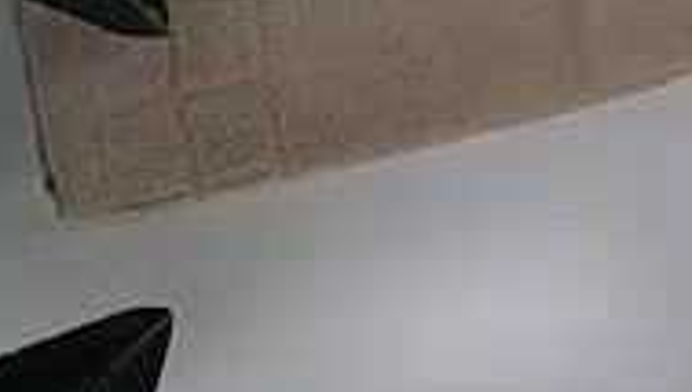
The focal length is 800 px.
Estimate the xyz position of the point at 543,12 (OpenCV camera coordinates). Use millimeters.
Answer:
(81, -75, 315)

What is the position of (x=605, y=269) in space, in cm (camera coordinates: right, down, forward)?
(13.4, 3.8, 39.7)

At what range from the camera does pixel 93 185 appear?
252 mm

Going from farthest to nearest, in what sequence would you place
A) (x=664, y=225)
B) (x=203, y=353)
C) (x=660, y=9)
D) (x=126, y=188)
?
(x=664, y=225), (x=660, y=9), (x=203, y=353), (x=126, y=188)

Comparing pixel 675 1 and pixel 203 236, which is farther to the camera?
pixel 675 1

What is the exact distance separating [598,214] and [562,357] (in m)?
0.08

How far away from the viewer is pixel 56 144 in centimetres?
24.3

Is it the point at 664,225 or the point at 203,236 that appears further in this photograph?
the point at 664,225

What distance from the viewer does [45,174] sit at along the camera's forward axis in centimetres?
25.1

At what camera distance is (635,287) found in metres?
0.41

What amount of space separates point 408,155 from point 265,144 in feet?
0.22

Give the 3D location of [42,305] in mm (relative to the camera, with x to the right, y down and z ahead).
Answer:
(-94, 34, 268)

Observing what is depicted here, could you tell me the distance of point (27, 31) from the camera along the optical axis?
0.23 meters

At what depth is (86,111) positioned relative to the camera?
0.800 feet

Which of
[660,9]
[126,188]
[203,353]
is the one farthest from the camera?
[660,9]

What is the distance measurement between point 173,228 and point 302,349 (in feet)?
0.25

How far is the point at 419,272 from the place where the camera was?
13.32 inches

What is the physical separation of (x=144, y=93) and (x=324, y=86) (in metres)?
0.06

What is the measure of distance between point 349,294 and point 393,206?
3.9cm

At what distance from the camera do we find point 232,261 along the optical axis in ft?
0.97

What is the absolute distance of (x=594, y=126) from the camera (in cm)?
36.3

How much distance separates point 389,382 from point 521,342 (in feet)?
0.25

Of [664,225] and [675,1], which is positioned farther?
[664,225]
